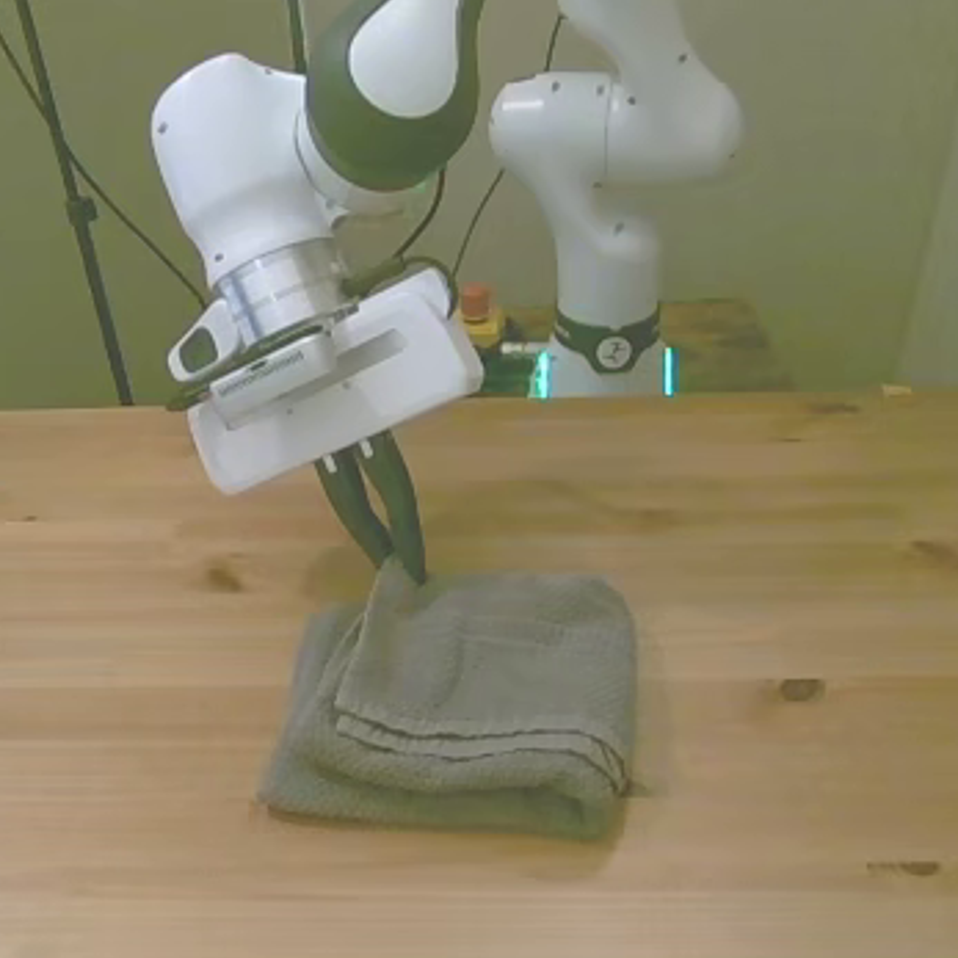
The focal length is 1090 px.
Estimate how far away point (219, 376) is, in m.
0.700
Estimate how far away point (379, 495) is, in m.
0.698
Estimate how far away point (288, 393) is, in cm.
70.0
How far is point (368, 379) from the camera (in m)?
0.676
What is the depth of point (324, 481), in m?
0.709
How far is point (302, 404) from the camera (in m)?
0.695
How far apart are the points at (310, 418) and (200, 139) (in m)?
0.181
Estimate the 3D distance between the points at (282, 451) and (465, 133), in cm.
23.1
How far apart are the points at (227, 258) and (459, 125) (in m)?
0.163
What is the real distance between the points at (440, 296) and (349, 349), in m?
0.066
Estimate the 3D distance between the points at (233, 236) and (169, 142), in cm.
6.9
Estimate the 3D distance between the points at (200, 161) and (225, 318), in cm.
9.5
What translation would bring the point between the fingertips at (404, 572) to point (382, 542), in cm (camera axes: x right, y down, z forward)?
-1.5, -2.0, -0.1
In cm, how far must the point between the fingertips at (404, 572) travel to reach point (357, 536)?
3.9
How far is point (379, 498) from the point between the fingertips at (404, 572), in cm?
5.5
